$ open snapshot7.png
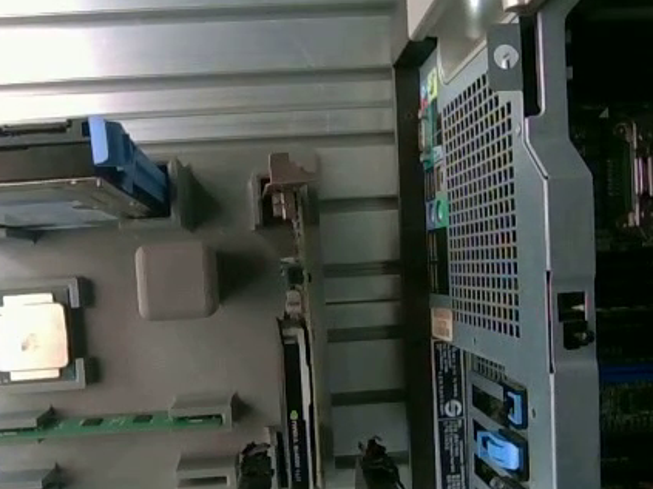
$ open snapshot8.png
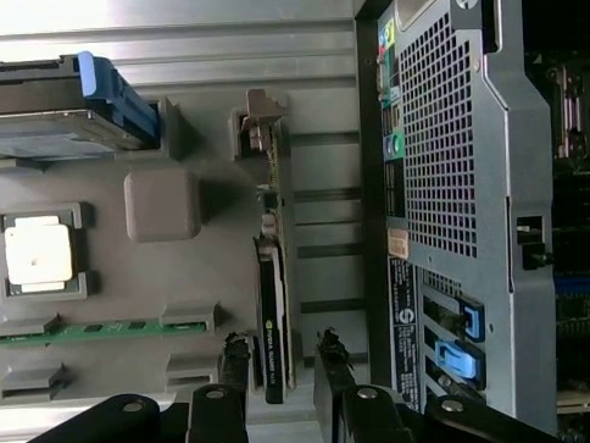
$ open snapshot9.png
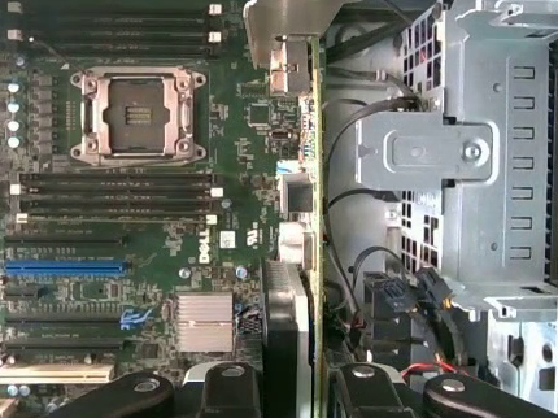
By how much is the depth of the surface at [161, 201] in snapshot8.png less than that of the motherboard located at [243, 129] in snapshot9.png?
20.0cm

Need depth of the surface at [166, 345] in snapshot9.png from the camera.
40.2cm

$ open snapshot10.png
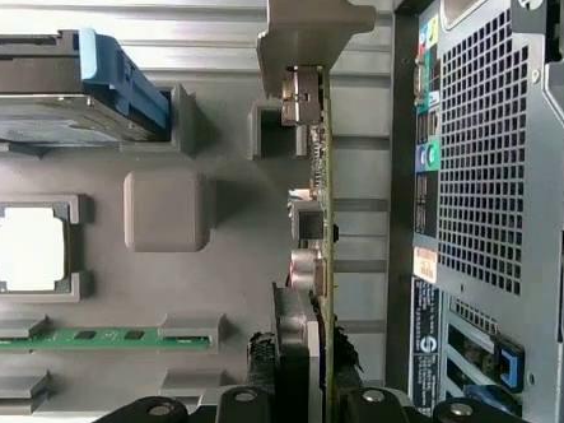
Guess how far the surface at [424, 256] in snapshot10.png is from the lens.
29.0cm

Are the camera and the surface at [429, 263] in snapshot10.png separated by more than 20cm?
yes

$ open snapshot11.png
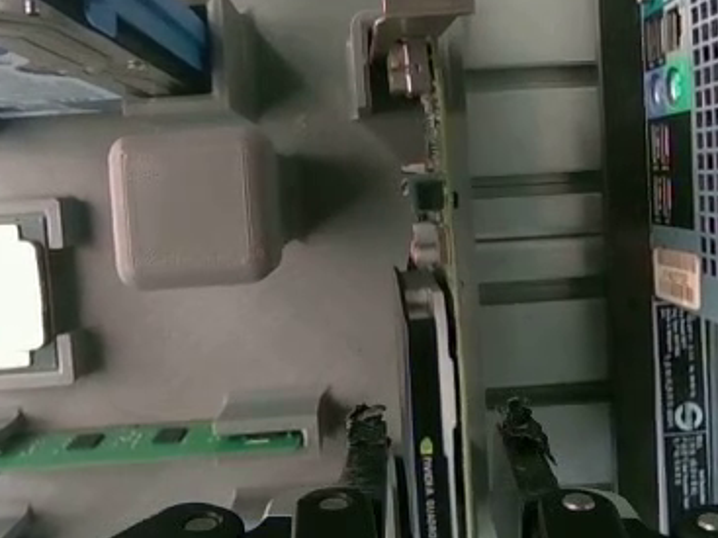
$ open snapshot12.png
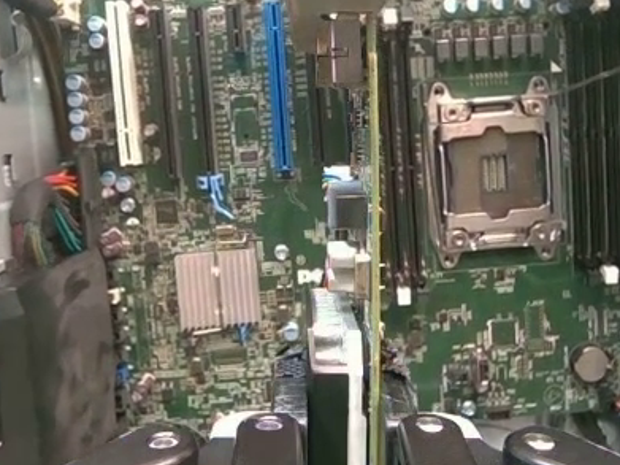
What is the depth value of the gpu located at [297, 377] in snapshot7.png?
29.0cm

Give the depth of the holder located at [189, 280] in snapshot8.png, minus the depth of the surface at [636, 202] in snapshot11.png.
7.0cm

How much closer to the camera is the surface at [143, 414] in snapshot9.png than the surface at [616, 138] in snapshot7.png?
28.3cm

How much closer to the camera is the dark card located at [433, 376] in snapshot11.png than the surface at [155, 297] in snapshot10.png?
10.9cm

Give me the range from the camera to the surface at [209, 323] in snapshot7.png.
36.3cm

